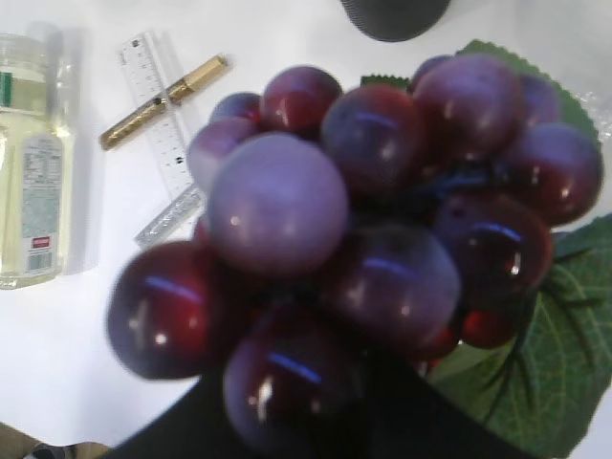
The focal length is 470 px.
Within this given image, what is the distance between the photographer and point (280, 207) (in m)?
0.077

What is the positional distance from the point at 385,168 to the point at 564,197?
0.039m

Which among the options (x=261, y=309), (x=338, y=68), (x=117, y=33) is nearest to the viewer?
(x=261, y=309)

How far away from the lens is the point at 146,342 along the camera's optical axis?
0.256ft

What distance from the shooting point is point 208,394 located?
7.6 cm

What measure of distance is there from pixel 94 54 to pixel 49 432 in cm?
35.6

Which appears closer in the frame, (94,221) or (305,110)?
(305,110)

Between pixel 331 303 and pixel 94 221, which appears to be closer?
pixel 331 303

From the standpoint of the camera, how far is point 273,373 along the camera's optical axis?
7.6 cm

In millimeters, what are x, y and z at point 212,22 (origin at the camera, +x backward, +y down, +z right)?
(-376, -150, -76)

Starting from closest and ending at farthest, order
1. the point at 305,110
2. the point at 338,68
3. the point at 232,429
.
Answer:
the point at 232,429 < the point at 305,110 < the point at 338,68

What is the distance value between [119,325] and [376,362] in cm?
4.6

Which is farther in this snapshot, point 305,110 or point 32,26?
point 32,26

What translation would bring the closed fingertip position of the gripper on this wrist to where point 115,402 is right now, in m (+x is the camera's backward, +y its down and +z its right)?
(-0.306, 0.147, -0.173)

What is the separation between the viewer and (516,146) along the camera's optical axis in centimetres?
9.9

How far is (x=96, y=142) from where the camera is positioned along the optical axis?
0.416 metres

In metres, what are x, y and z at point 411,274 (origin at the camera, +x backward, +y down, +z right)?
(-0.082, 0.011, 0.018)

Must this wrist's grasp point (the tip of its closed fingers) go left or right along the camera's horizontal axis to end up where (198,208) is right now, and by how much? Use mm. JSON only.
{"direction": "left", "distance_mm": 89}

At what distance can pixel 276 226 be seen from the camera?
76 millimetres

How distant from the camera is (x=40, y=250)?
0.397 m

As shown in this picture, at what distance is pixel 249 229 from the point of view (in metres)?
0.077

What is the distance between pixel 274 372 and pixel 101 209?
0.387 metres

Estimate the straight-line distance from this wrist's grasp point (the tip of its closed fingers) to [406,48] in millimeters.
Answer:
267

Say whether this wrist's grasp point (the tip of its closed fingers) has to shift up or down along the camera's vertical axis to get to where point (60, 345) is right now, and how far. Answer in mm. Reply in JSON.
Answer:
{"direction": "down", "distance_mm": 100}

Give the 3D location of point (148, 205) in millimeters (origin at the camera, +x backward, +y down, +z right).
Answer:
(-404, -5, -137)

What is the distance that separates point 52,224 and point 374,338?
1.298ft

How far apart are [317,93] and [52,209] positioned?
1.203 feet
